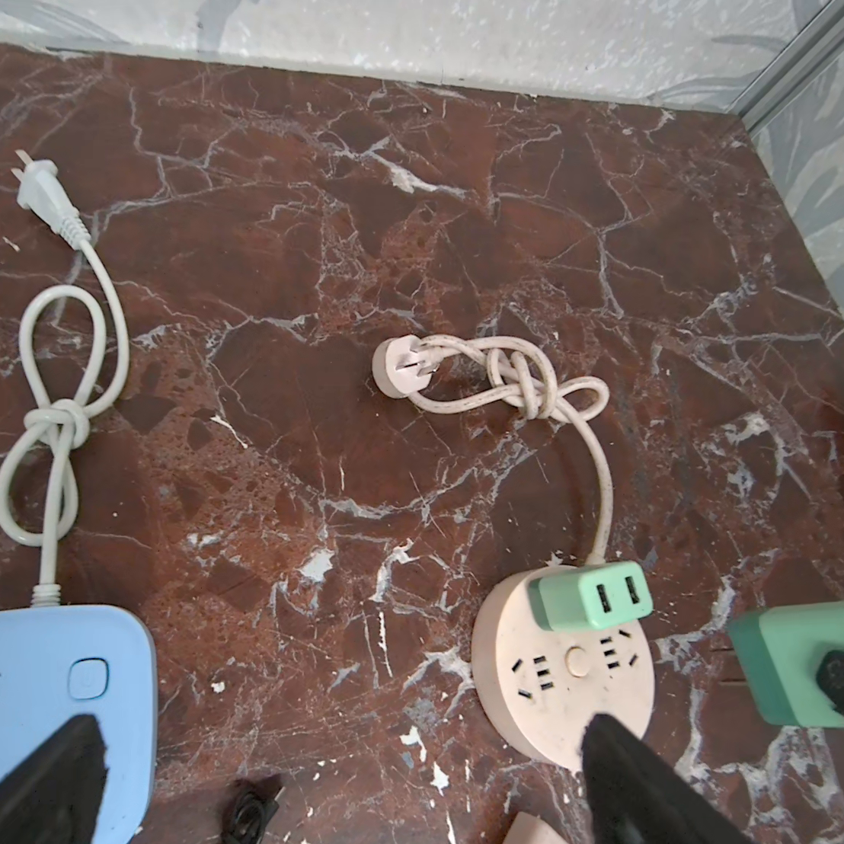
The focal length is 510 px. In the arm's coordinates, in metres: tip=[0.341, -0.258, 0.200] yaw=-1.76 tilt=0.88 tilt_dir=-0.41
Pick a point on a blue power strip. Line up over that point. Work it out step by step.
Blue power strip: at (14, 713)
Where the gripper would land: (243, 705)
Error right in the image ≈ -0.097 m
Error up in the image ≈ 0.000 m
Image right, in the arm's axes = (cos(yaw), sin(yaw)) = (cos(-1.76), sin(-1.76)) = (-0.188, -0.982)
Image up, in the arm's axes = (-sin(yaw), cos(yaw)) = (0.982, -0.188)
Move = error right × image right + error up × image up = -0.097 × (-0.188, -0.982) + 0.000 × (0.982, -0.188) = (0.018, 0.095) m
Target = tip + move = (0.341, -0.258) + (0.018, 0.095) = (0.359, -0.163) m
Length of the move = √(0.018² + 0.095²) = 0.097 m
Lined up before moving (within 0.02 m)? 0.097 ≥ 0.02, so no
